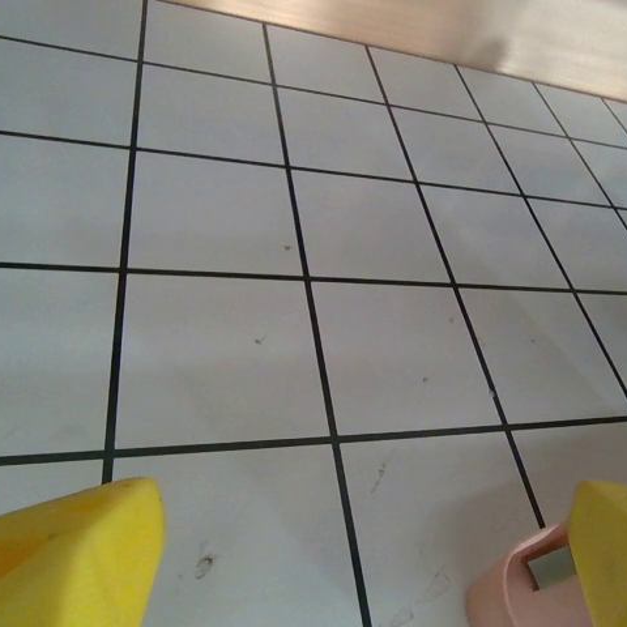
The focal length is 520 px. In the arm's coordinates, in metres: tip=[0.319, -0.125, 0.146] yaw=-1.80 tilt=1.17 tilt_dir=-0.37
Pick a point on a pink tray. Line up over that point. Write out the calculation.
Pink tray: pixel (525, 591)
Going straight down, the gripper lands at: (250, 624)
Offset right in the picture: about 0.121 m
Offset up in the picture: about 0.018 m
Picture right, in the arm's axes = (cos(yaw), sin(yaw)) = (cos(-1.80), sin(-1.80)) = (-0.227, -0.974)
Picture up, in the arm's axes = (-sin(yaw), cos(yaw)) = (0.974, -0.227)
Move = offset right * picture right + offset up * picture up = 0.121 * (-0.227, -0.974) + 0.018 * (0.974, -0.227) = (-0.010, -0.122) m
Target = tip + move = (0.319, -0.125) + (-0.010, -0.122) = (0.309, -0.247) m
Distance to move = sqrt((-0.010)^2 + (-0.122)^2) = 0.122 m
Lined up to begin with (within 0.02 m)? 0.122 >= 0.02, so no
